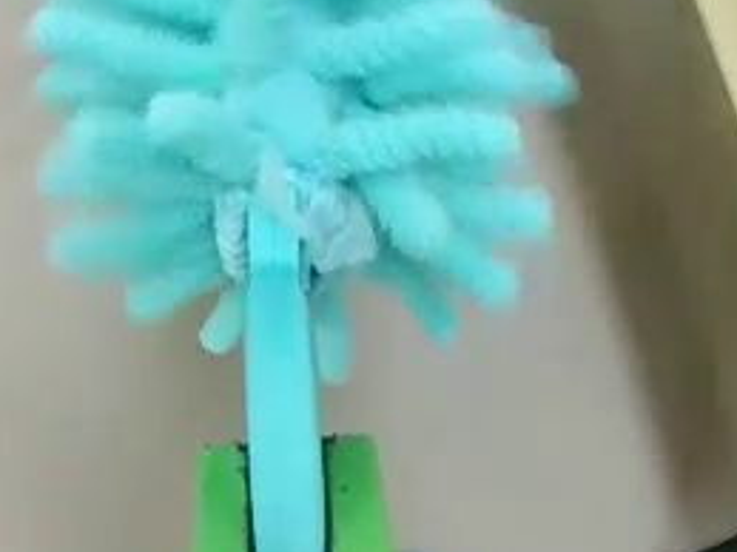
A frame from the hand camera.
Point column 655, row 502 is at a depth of 42.4cm.
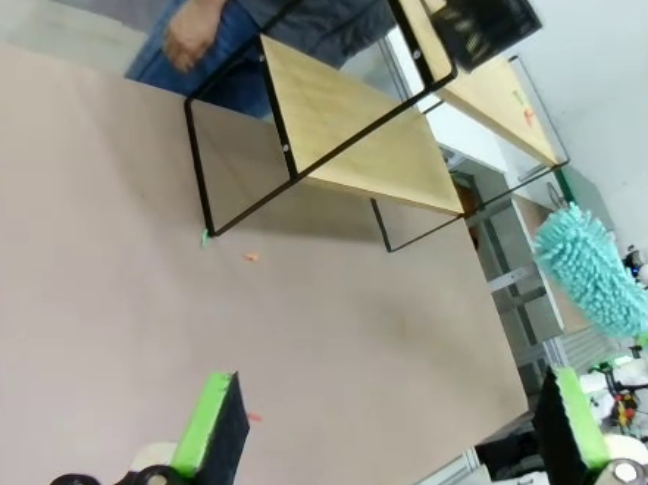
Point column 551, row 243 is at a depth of 69.9cm.
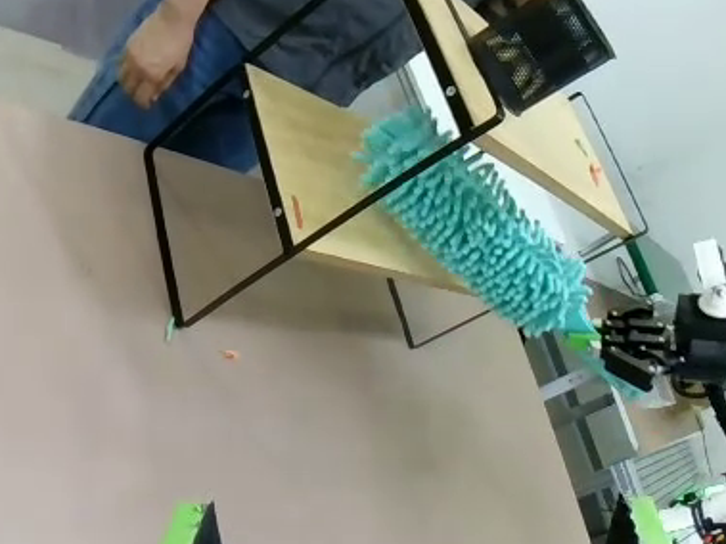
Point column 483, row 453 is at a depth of 97.4cm.
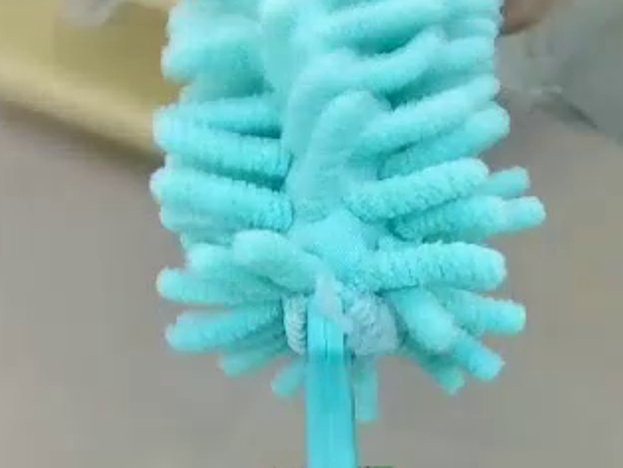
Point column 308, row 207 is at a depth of 12.8cm.
